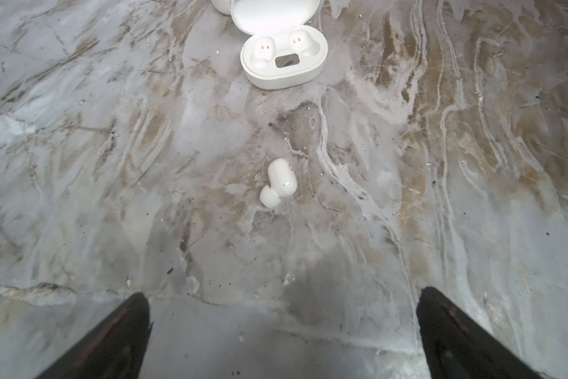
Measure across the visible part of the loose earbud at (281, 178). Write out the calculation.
Real size ≈ 2.6 cm
Edges: (273, 206), (287, 161)
Size in pixels = √((287 − 273)² + (206 − 161)²) = 47 px
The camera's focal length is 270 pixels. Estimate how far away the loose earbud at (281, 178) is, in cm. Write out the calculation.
Distance from the camera = focal length × real size / size in pixels = 270 × 2.6 / 47 = 14.9 cm
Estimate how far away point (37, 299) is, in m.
0.149
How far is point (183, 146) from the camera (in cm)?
18.0
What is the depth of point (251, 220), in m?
0.160
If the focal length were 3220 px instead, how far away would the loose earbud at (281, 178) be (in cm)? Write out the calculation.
Distance from the camera = focal length × real size / size in pixels = 3220 × 2.6 / 47 = 178.1 cm
